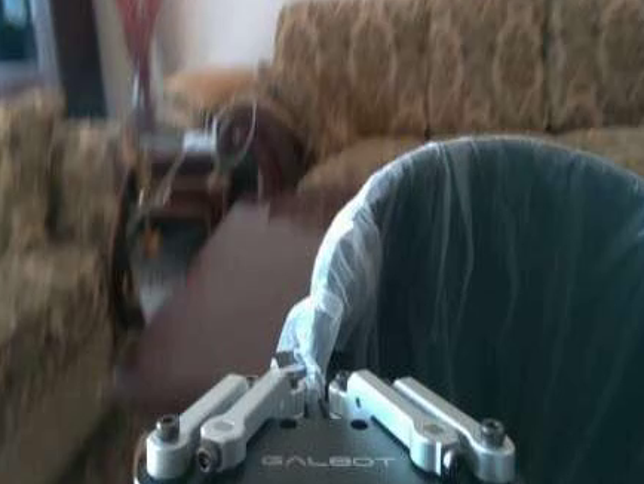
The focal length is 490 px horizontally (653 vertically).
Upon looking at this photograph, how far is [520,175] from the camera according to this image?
28.3 cm

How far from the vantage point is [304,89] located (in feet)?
6.586

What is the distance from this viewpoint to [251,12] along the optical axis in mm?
2652

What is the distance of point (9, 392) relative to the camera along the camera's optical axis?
98.3cm

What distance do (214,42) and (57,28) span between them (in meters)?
0.842

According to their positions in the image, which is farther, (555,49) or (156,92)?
(156,92)

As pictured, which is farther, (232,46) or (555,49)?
(232,46)

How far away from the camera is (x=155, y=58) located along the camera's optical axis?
109.51 inches

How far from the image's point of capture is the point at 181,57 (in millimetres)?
2754

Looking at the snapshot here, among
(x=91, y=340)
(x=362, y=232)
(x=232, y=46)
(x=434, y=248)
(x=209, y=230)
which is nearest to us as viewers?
(x=362, y=232)

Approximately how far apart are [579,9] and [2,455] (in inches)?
96.92

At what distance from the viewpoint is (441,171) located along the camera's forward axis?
0.904ft

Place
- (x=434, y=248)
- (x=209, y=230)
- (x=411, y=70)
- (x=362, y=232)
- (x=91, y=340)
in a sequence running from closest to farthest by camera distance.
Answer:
1. (x=362, y=232)
2. (x=434, y=248)
3. (x=91, y=340)
4. (x=209, y=230)
5. (x=411, y=70)

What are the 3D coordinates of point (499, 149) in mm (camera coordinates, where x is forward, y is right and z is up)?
(281, 101, 40)

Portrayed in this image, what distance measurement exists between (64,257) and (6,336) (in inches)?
12.70

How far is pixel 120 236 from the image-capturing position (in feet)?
4.729

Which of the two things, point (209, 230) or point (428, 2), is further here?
point (428, 2)

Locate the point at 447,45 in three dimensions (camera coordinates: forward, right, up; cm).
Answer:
(229.6, 59.1, 70.4)

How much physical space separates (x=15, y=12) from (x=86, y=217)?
1.672 meters

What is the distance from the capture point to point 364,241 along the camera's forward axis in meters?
0.240

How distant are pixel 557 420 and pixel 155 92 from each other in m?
2.878

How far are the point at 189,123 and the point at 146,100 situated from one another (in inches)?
20.24

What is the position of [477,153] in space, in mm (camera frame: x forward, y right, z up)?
(280, 88, 38)
